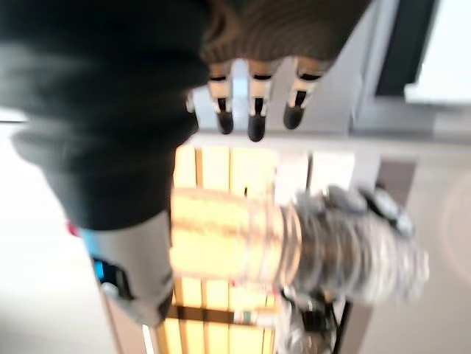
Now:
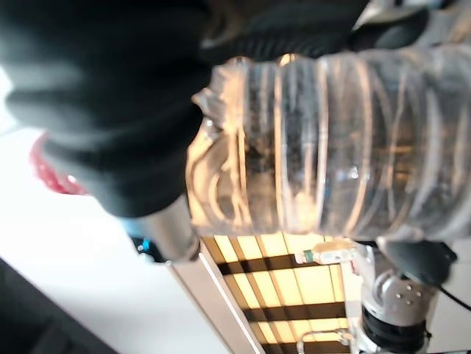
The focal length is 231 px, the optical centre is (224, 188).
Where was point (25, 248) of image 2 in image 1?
out of view
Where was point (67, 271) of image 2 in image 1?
out of view
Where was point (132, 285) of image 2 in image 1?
[51, 307]
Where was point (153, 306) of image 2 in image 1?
[67, 337]
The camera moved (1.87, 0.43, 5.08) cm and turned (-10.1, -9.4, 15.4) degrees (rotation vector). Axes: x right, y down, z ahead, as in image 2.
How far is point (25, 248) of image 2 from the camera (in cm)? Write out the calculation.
Same point in image 1: out of view, so can't triangulate
Depth ≈ 103.8 cm
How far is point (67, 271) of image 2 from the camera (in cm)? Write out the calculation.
Same point in image 1: out of view, so can't triangulate
Depth ≈ 110.5 cm
